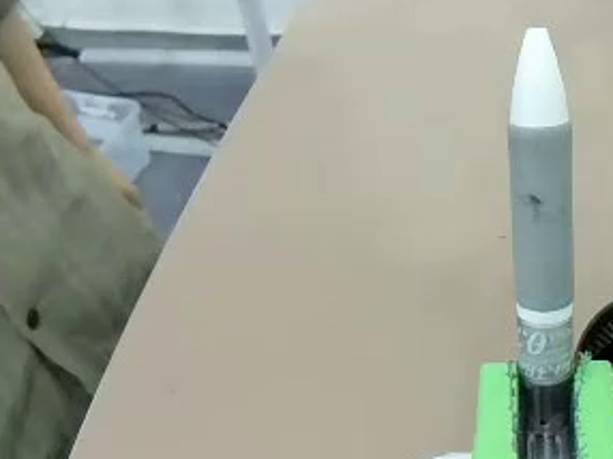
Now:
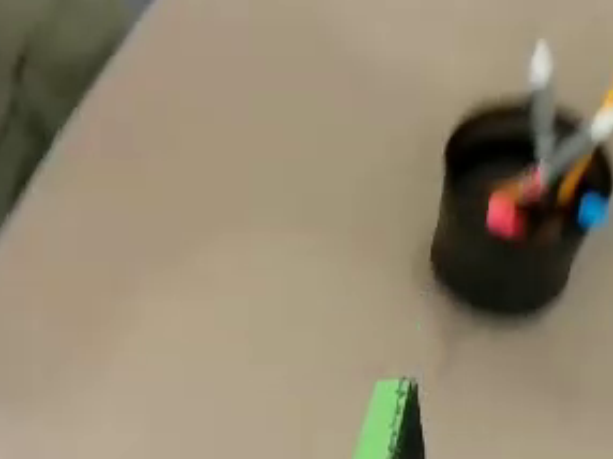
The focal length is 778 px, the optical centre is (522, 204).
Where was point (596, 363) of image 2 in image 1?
out of view
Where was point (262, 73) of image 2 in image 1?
[312, 294]
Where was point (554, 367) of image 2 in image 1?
out of view
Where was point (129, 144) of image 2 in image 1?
[168, 404]
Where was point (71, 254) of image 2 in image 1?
out of view
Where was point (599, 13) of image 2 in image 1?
out of view
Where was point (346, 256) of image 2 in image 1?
out of view
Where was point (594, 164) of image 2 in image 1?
out of view
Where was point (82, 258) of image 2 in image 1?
out of view
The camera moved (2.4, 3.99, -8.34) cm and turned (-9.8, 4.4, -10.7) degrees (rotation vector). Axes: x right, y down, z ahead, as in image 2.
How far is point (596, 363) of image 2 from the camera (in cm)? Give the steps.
In image 1: out of view, so can't triangulate
Estimated depth ≈ 41.9 cm
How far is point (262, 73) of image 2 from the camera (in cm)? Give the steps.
In image 1: (312, 294)
Lens distortion: too large to triangulate
Estimated depth ≈ 48.8 cm
